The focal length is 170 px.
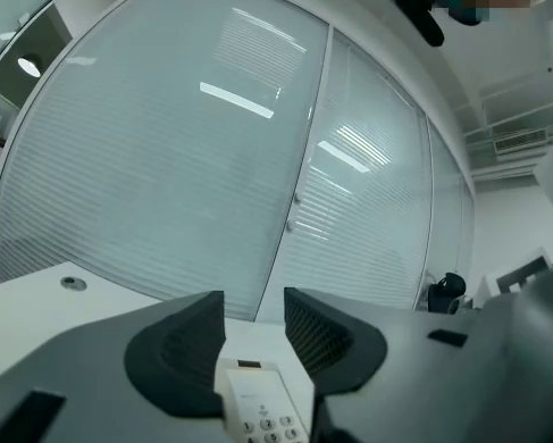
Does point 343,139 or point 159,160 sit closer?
point 159,160

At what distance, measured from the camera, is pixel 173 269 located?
1.379ft

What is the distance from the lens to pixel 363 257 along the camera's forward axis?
2.365ft

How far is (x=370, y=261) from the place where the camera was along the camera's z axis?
741mm

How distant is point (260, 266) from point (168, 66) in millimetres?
739

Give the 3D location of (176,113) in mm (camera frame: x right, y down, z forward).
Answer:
(-292, -323, 394)

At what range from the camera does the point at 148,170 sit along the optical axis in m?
0.375

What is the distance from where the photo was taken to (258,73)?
19.54 inches

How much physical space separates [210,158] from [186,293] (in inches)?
15.86

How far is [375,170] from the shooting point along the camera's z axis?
74.9 centimetres

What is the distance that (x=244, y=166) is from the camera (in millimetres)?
496

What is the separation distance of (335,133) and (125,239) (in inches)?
32.57

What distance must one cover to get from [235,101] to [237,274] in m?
0.556

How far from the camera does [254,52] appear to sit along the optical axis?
19.09 inches

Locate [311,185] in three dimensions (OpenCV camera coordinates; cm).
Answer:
(12.6, -12.4, 59.8)

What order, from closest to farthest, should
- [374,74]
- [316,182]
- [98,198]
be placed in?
[98,198]
[316,182]
[374,74]

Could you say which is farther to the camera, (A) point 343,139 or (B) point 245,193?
(A) point 343,139

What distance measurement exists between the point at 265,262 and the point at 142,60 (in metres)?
0.810

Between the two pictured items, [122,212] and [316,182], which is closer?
[122,212]

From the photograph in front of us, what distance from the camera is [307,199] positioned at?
1.940 ft

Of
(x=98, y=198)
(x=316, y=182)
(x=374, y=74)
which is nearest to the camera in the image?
(x=98, y=198)

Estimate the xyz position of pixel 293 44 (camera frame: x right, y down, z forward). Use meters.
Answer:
(0.114, -0.804, 0.557)

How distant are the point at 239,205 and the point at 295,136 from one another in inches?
12.62
